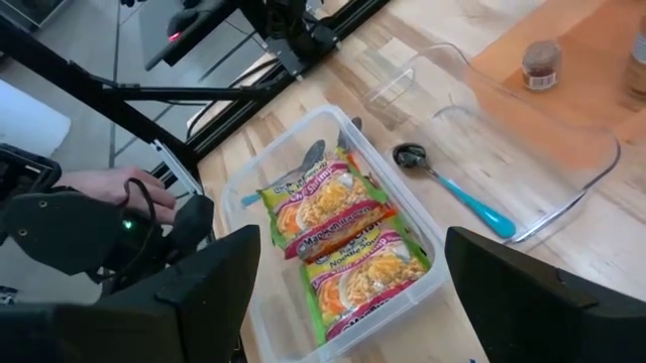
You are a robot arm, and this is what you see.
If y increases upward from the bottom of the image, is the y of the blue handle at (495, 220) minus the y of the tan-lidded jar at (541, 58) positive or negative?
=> Negative.
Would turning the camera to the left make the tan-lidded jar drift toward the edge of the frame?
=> Yes.
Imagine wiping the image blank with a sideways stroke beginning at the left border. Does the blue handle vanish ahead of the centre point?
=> No.
